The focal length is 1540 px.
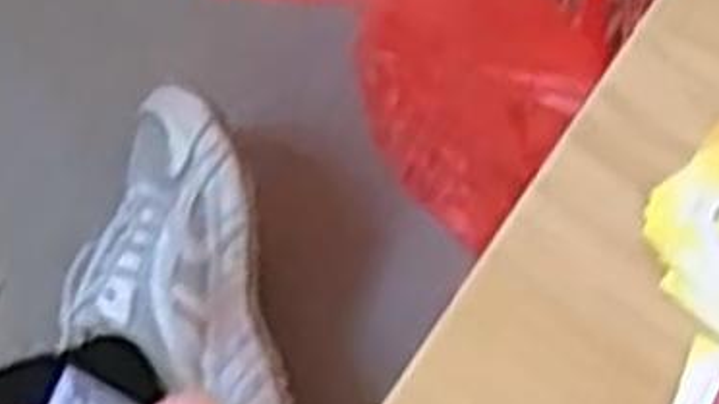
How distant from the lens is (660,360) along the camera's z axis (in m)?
0.400

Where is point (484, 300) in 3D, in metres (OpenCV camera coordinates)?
(0.033, 0.026, 0.405)

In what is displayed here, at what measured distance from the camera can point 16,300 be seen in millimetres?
951

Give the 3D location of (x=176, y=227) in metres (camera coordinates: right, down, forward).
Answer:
(-0.104, 0.014, 0.871)

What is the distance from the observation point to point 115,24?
1.001 m

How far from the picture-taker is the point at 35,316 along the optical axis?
950 mm

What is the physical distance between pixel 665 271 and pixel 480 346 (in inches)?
2.13

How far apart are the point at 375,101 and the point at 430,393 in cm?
61.9

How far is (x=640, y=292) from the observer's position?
40.6cm

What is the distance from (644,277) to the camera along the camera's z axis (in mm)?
408

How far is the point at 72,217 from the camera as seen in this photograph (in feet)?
3.145

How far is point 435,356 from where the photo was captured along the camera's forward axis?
39.6cm

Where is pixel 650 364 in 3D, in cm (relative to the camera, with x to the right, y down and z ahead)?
(7.5, 4.2, 40.0)

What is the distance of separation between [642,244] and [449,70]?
582 mm

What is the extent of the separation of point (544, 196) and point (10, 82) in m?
0.632

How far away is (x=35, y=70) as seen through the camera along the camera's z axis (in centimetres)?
97.9
